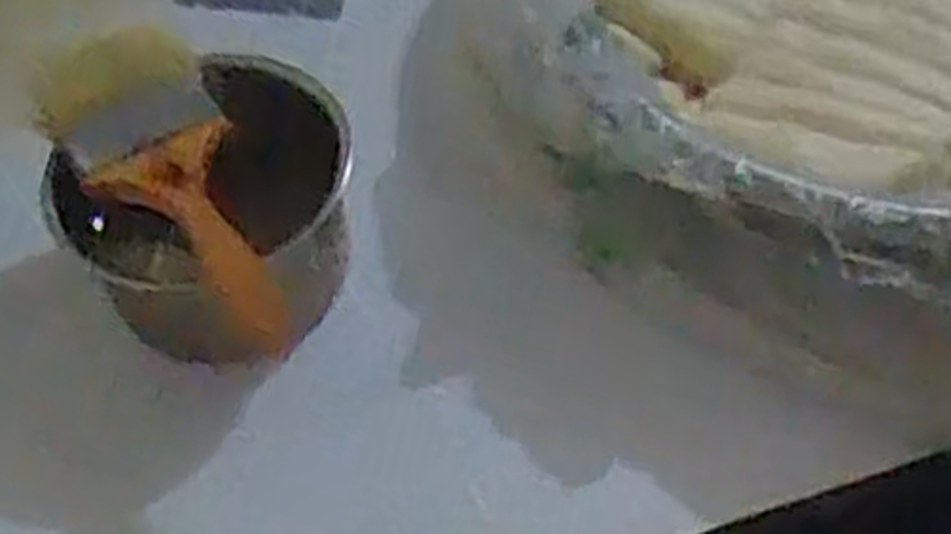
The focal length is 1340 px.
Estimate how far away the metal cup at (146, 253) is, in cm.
60.5
